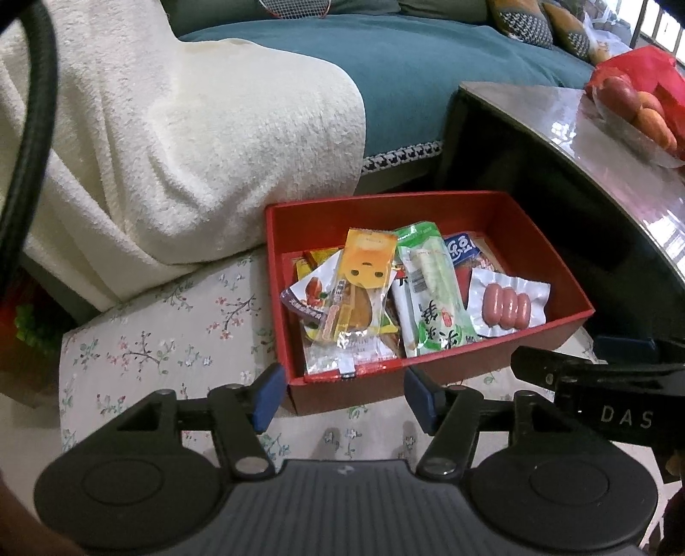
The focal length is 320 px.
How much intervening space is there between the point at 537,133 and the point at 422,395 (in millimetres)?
318

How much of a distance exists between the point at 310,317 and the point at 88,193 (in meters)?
0.203

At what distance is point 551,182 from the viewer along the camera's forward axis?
0.942 feet

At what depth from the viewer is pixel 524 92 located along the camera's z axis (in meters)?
0.345

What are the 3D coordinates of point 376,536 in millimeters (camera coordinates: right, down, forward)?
(5, 39, 41)

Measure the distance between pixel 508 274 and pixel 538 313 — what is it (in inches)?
2.92

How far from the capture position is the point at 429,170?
431mm

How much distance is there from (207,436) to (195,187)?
0.206 m

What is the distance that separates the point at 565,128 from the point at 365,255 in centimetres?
32.5

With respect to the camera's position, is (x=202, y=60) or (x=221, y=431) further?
(x=202, y=60)

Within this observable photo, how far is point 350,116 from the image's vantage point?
27.8 cm

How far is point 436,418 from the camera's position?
9.6 centimetres

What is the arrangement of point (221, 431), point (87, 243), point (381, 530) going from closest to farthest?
point (381, 530), point (221, 431), point (87, 243)

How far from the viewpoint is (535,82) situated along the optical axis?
1.370 ft

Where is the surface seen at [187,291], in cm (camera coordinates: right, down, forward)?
(-16.8, -0.5, 31.3)

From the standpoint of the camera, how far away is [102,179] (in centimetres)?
18.3

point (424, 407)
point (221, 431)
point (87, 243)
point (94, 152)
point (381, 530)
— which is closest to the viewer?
point (381, 530)

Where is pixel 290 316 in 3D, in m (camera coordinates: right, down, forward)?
(-0.041, 0.016, 0.243)

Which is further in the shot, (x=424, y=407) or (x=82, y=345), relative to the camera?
(x=82, y=345)

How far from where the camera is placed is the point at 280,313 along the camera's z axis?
0.732ft

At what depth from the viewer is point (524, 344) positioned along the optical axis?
238 mm

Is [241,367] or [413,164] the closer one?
[241,367]

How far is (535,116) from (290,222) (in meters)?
0.325
